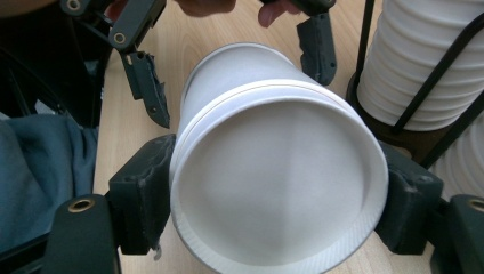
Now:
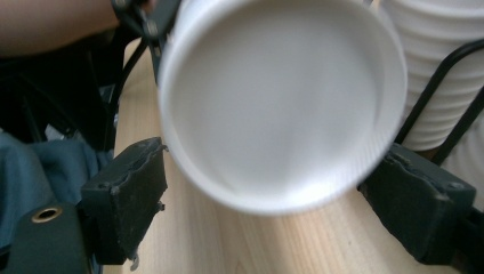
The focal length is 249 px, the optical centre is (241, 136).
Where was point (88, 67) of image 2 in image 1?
[70, 37]
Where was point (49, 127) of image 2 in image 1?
[39, 102]
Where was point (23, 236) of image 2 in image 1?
on the gripper
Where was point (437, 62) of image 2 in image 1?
[458, 31]
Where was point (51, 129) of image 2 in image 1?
[42, 104]
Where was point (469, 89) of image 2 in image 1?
out of view
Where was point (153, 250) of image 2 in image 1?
hidden
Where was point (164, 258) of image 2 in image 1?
hidden
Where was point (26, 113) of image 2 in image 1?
[13, 87]
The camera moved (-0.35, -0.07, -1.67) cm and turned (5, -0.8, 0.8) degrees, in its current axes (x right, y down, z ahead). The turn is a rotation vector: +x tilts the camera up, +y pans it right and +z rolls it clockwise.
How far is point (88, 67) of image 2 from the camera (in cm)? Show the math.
Same point in image 1: (70, 37)
Lens distortion: small
Without the rotation = (70, 37) rotated by (-5, 0.8, -0.8) degrees = (79, 64)
Shift in x = 79 - 88 = -9 px, too small to triangulate
Estimated depth ≈ 37.7 cm
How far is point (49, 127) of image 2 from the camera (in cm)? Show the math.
Same point in image 1: (39, 102)
Lens distortion: small
Without the rotation = (39, 102) rotated by (-5, 0.8, -0.8) degrees = (46, 127)
Shift in x = 46 - 49 = -3 px, too small to triangulate
Estimated depth ≈ 128.5 cm
